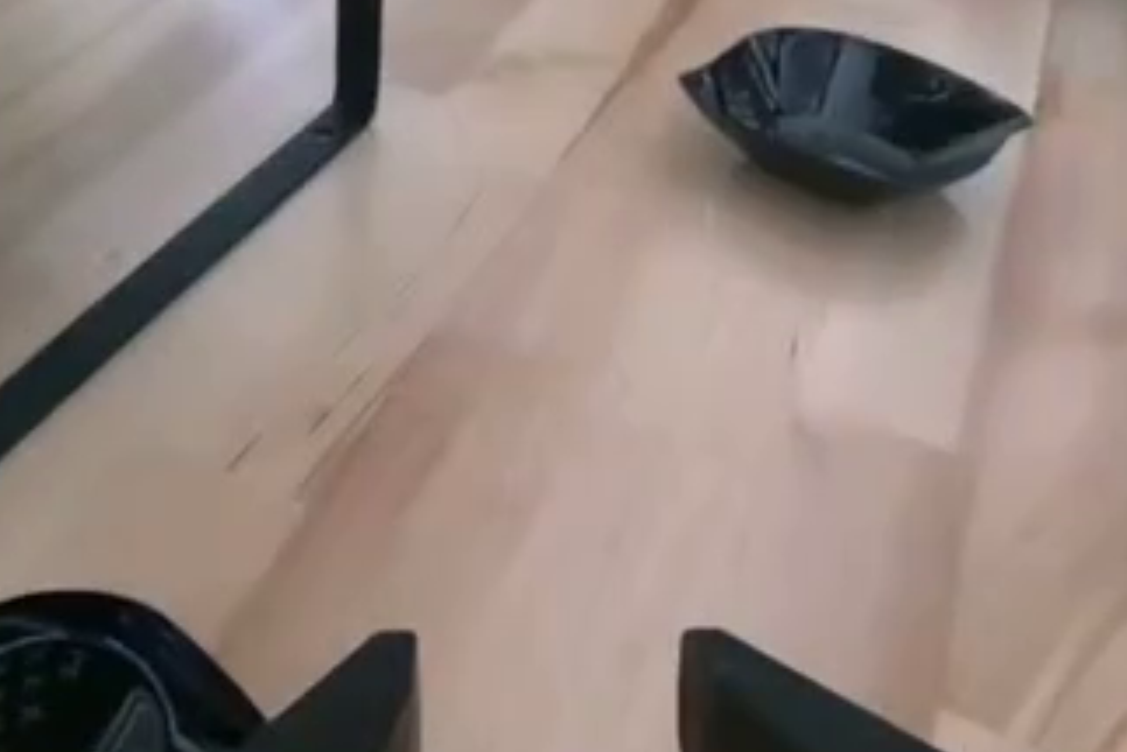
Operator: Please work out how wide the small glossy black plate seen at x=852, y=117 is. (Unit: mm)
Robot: roughly 88mm
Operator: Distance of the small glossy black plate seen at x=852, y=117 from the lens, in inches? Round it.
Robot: About 14in.
